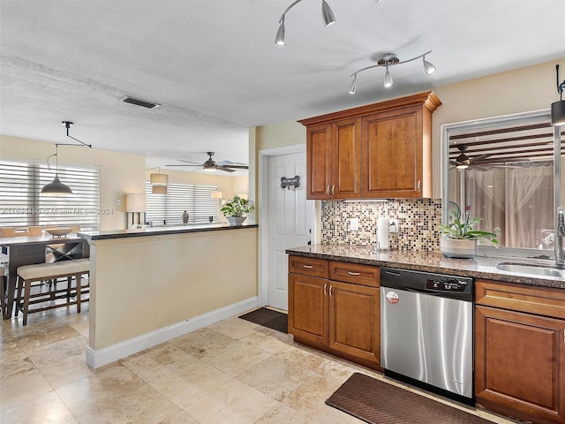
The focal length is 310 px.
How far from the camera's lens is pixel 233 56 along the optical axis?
231 cm

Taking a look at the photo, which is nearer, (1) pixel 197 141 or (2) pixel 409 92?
(2) pixel 409 92

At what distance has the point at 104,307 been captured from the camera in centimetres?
271

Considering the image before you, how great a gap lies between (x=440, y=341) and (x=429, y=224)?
1.12 meters

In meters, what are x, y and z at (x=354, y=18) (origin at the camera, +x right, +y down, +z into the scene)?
(0.43, -1.16, 1.85)

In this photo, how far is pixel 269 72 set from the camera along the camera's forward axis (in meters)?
2.60

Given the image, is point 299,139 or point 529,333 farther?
point 299,139

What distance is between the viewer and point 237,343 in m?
3.11

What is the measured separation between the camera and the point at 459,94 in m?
2.74

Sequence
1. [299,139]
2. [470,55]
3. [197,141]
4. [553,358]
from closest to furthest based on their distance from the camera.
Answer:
[553,358], [470,55], [299,139], [197,141]

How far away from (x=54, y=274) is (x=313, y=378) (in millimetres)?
3309

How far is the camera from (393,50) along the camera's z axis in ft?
7.24

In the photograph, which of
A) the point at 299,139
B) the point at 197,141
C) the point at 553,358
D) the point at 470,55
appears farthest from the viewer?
the point at 197,141

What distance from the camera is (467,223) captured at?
266 cm

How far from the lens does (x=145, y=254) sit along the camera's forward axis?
299 centimetres

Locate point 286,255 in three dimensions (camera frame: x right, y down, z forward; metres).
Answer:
(0.05, 0.59, 4.10)

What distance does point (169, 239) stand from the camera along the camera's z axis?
10.5 feet

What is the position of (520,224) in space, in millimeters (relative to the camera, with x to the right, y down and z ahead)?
(1985, 107, 2555)

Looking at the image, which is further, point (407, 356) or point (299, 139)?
point (299, 139)

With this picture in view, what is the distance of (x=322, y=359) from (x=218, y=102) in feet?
9.13

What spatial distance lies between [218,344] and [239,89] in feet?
8.29

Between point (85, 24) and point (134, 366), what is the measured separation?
8.57 feet

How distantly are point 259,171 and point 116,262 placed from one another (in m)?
2.14
